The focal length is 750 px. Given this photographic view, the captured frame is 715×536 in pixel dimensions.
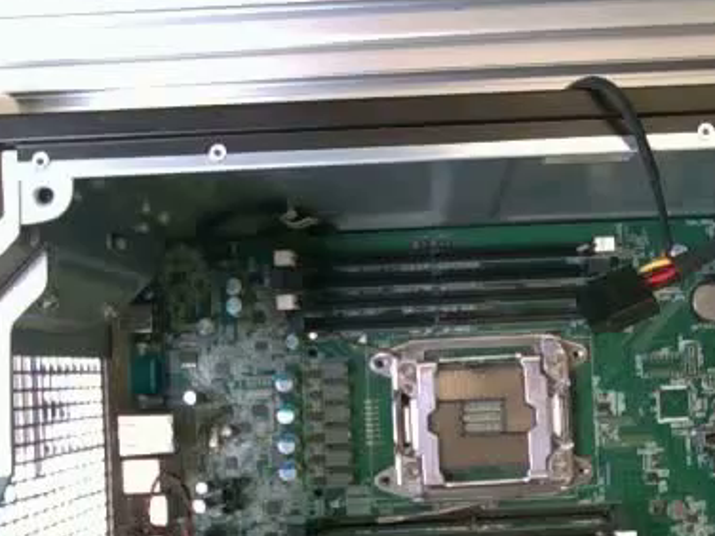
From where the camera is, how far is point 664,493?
0.34m

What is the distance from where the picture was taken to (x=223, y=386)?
36.5 centimetres

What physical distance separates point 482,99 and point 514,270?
155mm

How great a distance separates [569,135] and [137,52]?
0.893ft

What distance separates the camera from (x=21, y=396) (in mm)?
267

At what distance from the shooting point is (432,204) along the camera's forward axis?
0.33m

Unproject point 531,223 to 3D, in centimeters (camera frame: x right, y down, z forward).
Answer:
(8.4, -2.1, 35.8)

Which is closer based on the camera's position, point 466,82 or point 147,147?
point 147,147

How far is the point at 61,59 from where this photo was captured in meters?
0.41

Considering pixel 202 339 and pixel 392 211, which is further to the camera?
pixel 202 339

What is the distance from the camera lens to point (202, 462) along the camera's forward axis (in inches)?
14.21

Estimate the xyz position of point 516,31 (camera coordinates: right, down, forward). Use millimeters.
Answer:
(82, -121, 391)

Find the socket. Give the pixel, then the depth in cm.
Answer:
[478, 421], 34.8 cm

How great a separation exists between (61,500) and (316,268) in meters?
0.15

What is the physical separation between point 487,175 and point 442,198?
0.04 meters

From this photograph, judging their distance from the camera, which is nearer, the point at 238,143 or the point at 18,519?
the point at 238,143

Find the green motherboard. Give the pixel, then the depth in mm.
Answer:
(685, 428), 339 mm

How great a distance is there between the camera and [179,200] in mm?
298

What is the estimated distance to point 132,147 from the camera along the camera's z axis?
8.79 inches
